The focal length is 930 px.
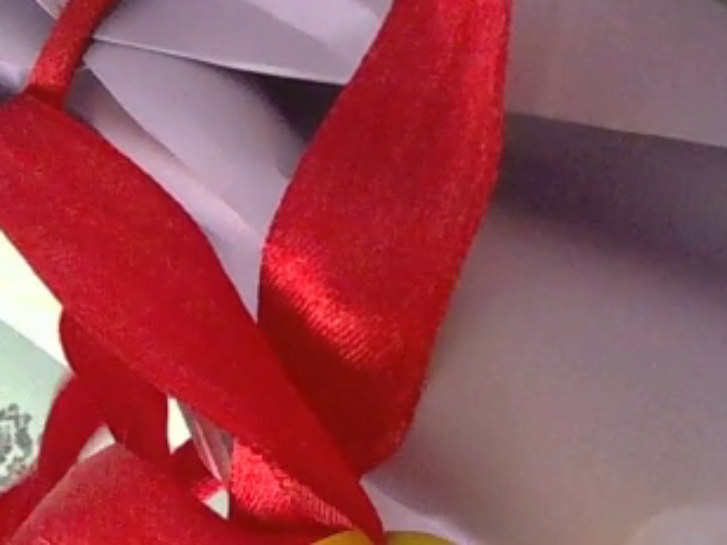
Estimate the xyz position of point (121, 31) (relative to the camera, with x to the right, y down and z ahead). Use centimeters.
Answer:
(-2.7, -2.7, 10.2)

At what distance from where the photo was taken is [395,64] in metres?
0.08

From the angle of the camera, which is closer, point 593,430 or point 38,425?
point 593,430

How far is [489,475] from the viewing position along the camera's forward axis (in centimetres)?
9.4

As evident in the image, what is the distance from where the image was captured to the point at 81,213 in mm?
98

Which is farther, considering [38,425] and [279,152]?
[38,425]

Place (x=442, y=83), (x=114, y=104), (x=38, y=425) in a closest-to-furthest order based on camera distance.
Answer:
(x=442, y=83), (x=114, y=104), (x=38, y=425)

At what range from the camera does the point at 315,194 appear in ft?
0.29

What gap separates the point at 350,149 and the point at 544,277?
0.084ft

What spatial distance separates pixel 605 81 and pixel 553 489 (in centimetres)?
4.0

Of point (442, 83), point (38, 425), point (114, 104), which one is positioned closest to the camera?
point (442, 83)

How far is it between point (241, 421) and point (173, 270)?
17mm

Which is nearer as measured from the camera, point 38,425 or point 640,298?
point 640,298

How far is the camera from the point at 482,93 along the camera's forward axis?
8.1cm

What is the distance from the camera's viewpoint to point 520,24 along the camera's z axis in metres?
0.09

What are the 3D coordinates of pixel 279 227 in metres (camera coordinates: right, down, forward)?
(-0.008, -0.004, 0.089)

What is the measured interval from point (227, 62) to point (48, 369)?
697 millimetres

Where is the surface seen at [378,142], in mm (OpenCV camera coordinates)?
(1, -12, 85)

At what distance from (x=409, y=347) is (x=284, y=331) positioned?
0.041ft

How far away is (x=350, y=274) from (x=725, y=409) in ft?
0.13

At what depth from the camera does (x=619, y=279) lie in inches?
3.78

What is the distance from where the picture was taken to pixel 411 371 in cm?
9.1

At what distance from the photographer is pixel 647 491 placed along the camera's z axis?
90 millimetres
